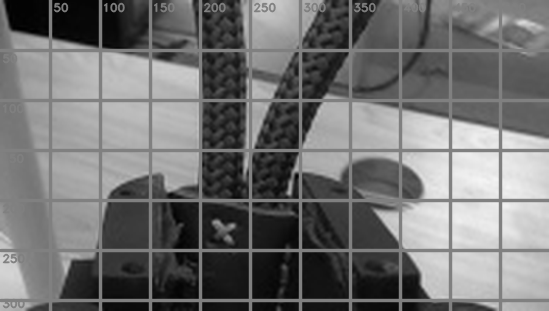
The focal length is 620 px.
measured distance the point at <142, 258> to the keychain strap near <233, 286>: 2.0 cm
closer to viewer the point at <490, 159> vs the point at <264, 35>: The point at <490, 159>
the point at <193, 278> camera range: 8.9 cm
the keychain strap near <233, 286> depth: 8.9 cm
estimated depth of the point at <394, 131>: 43.7 cm
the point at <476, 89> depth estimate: 169.6 cm
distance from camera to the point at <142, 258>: 7.4 cm
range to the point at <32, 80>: 45.9 cm
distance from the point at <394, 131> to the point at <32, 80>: 27.1 cm
